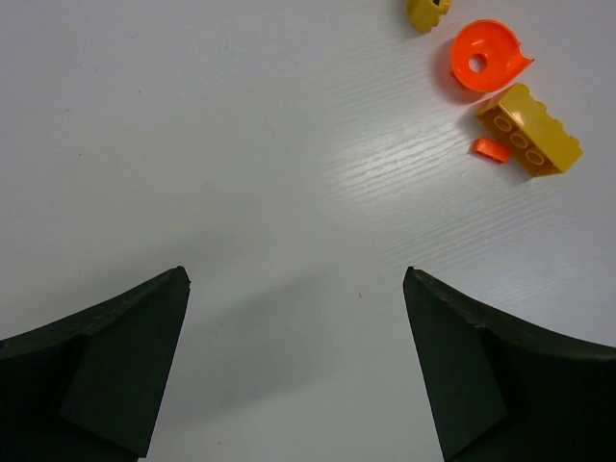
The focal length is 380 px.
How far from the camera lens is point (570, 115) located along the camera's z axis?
26.9 centimetres

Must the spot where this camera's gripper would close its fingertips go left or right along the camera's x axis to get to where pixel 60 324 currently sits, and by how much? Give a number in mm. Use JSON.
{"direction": "left", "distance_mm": 55}

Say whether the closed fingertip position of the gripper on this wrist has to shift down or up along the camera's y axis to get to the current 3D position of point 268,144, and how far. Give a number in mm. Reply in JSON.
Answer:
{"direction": "up", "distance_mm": 78}

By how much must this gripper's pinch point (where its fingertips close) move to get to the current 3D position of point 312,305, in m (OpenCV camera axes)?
(0.007, 0.034, 0.118)

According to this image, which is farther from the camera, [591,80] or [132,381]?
[591,80]

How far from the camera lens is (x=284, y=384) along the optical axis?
268 millimetres

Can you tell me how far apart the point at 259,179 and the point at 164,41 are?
0.373 ft

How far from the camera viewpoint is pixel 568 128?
269mm

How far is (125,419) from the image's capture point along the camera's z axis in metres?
0.100

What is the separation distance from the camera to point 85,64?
0.254 meters

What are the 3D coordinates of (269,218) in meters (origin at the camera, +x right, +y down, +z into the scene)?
(-0.030, -0.009, 0.263)

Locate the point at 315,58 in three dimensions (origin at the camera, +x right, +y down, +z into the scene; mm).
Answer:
(3, -120, 260)

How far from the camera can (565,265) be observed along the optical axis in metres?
0.273

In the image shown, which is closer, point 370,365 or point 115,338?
point 115,338

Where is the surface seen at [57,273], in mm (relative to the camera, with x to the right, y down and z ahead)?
(-176, 29, 259)

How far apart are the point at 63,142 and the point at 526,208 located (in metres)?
0.329

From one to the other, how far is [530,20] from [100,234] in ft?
1.107

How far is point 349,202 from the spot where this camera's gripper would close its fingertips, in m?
0.127

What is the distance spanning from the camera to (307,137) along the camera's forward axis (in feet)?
0.860

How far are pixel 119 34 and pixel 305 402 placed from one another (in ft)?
0.941

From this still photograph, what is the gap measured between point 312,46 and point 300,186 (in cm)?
9.7

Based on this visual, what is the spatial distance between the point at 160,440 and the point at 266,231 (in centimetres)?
16.6

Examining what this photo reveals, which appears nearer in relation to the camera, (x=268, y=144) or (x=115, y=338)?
(x=115, y=338)

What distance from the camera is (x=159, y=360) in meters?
0.122

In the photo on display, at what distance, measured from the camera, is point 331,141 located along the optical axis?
0.263m
